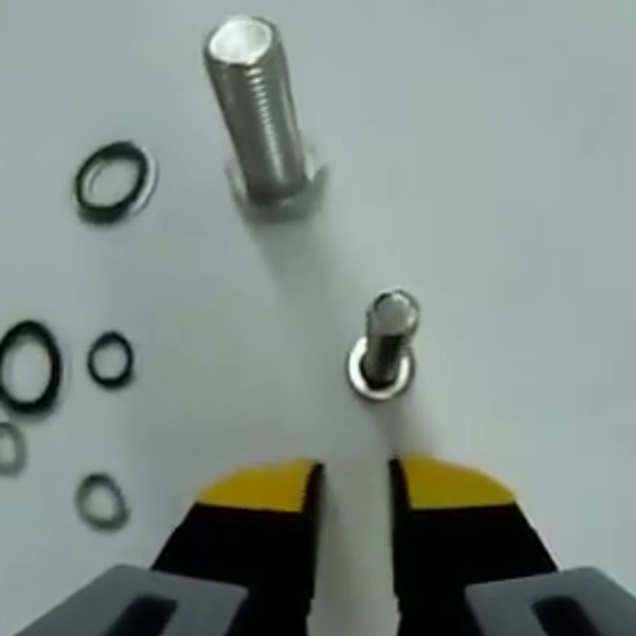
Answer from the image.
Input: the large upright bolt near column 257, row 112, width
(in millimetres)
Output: 18 mm.
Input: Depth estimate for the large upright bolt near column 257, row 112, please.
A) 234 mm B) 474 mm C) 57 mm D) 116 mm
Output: D
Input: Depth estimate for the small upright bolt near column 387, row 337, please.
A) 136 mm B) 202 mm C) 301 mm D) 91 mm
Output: D
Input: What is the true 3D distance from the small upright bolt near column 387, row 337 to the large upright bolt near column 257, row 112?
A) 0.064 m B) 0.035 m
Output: A
